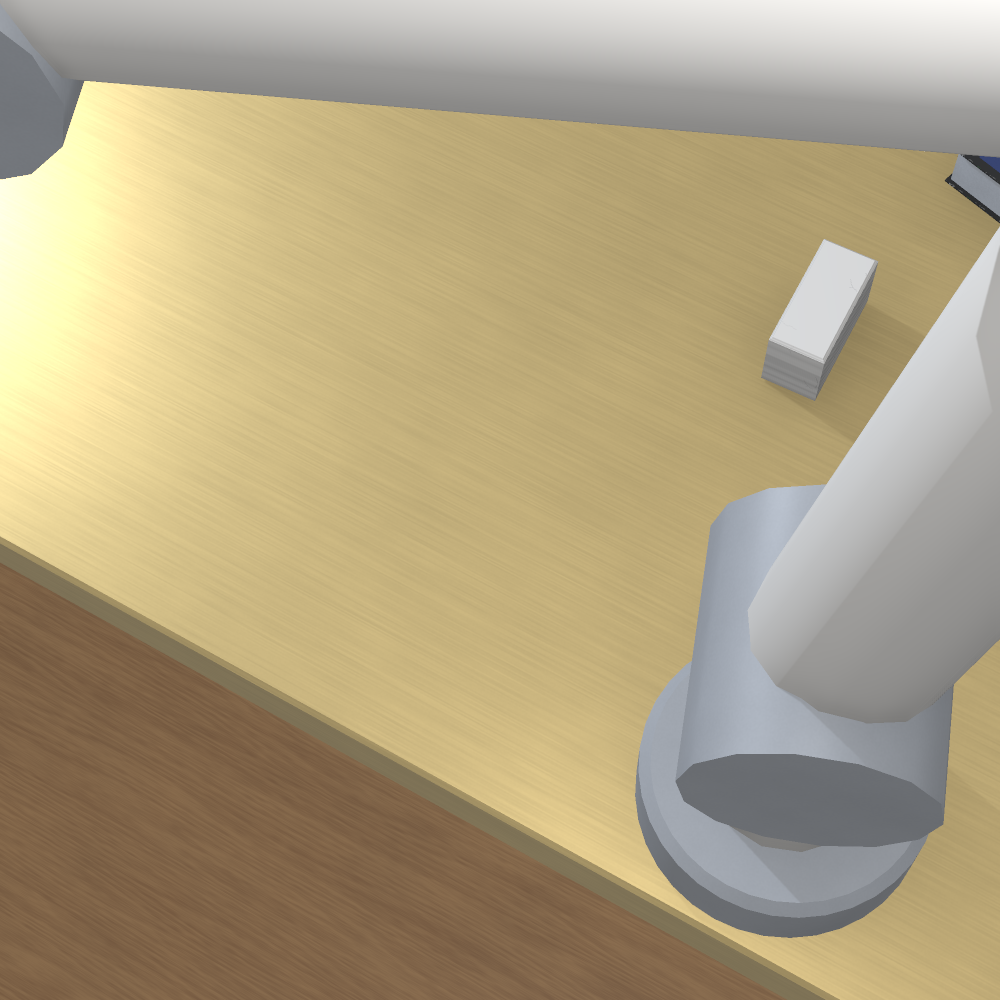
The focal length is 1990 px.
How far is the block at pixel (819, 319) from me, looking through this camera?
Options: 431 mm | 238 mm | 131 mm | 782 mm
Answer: 782 mm
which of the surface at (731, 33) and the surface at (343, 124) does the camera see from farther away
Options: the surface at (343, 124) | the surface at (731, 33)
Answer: the surface at (343, 124)
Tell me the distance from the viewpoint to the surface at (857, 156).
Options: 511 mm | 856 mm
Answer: 856 mm
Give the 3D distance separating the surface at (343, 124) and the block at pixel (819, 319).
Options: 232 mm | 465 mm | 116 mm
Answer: 232 mm
